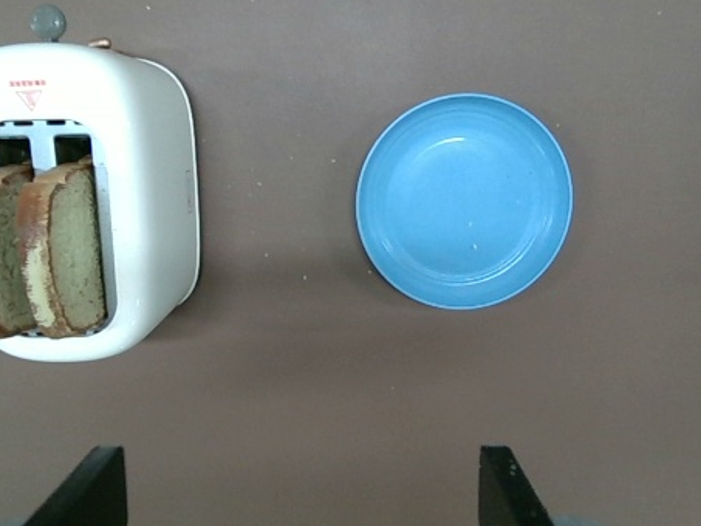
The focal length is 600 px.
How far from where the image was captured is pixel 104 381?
60.0 cm

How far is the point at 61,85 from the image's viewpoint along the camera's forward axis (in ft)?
1.26

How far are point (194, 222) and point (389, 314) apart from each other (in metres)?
0.21

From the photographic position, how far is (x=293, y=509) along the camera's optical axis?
0.63 metres

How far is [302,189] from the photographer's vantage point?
0.56m

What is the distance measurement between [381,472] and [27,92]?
47.5 cm

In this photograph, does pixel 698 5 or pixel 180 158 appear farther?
pixel 698 5

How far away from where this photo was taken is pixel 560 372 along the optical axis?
1.995 ft

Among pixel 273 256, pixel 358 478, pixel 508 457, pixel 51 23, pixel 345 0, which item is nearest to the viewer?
pixel 508 457

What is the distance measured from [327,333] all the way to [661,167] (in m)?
0.36

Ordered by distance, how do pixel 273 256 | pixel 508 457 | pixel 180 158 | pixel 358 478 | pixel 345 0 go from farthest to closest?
1. pixel 358 478
2. pixel 273 256
3. pixel 345 0
4. pixel 180 158
5. pixel 508 457

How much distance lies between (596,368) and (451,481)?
7.39 inches

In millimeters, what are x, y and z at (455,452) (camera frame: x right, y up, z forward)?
(107, -193, 624)

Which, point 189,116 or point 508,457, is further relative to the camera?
point 189,116

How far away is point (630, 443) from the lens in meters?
0.63

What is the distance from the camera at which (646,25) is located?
53.8cm

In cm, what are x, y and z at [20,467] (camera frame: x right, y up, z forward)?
(-33.9, -21.1, 61.8)

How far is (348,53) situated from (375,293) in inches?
8.93

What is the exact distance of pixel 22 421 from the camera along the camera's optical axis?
608 millimetres

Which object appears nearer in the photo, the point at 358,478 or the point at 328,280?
the point at 328,280

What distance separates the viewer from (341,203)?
567 millimetres

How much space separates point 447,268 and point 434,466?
21.0cm

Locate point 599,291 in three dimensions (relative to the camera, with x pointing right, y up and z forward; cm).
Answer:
(24.4, -2.8, 59.1)
